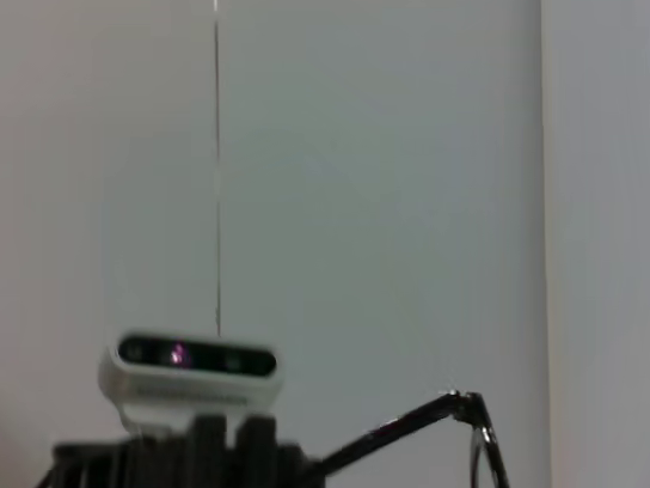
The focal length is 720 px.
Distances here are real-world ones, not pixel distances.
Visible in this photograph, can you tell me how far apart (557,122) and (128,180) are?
451mm

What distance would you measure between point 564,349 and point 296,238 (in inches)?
11.54

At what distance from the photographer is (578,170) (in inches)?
29.17

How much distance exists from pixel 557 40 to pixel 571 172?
0.153 metres

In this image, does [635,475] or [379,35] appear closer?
[635,475]

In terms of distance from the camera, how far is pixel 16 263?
0.684 metres

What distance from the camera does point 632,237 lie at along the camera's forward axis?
26.13 inches

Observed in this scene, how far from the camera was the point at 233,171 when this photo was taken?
748 millimetres

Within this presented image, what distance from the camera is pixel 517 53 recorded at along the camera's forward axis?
2.774 ft

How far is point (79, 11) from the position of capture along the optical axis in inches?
28.66

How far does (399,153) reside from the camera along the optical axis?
0.798 meters

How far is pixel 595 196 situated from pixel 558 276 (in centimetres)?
9.1

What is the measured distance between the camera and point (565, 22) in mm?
785

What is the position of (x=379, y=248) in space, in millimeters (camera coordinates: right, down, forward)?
(59, 5, 779)

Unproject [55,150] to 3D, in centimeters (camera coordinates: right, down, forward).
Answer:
(-26.2, -9.1, 70.5)

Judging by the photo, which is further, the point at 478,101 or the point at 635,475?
the point at 478,101

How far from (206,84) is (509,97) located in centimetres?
34.5

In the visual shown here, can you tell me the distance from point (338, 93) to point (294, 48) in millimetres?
67

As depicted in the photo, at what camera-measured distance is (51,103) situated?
2.329ft

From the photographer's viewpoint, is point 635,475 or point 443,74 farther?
point 443,74

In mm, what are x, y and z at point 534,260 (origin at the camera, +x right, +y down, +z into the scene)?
(228, 18, 794)
